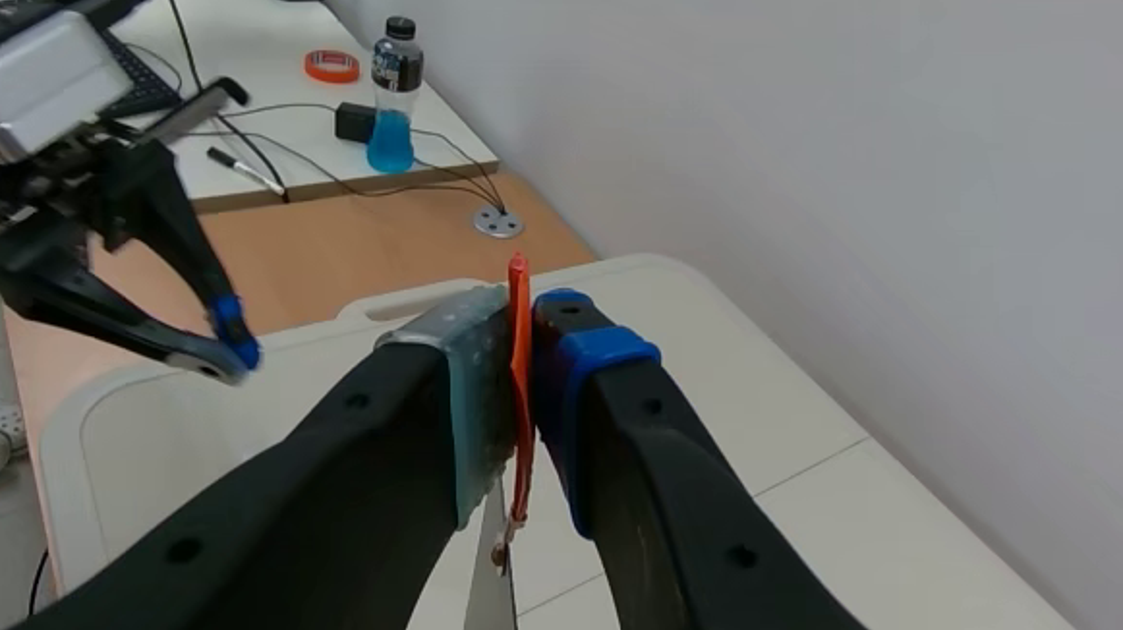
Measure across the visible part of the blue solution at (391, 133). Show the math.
Physical size ≈ 8.9 cm
Endpoints: (391, 111), (391, 172)
Apparent size = 172 - 111 = 61 px
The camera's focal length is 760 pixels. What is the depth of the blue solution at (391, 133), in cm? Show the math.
Depth = focal length * physical size / apparent size = 760 * 8.9 / 61 = 110.9 cm
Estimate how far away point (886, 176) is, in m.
0.701
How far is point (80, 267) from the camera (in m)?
0.271
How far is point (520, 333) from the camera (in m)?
0.120
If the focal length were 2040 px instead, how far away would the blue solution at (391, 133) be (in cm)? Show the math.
Depth = focal length * physical size / apparent size = 2040 * 8.9 / 61 = 297.6 cm
